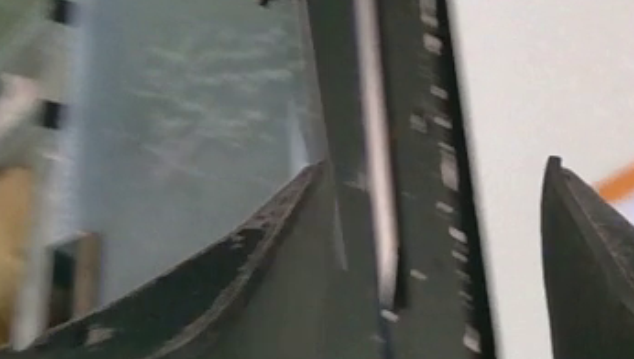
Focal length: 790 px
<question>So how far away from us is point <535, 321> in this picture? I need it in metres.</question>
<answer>About 0.359 m</answer>
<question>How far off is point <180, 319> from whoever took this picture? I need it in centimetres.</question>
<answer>About 8.4 cm</answer>
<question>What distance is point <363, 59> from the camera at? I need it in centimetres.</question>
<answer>About 48.3 cm</answer>
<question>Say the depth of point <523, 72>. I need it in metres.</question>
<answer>About 0.386 m</answer>
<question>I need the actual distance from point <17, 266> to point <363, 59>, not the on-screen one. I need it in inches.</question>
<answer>About 22.9 in</answer>
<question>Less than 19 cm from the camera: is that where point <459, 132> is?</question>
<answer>Nope</answer>
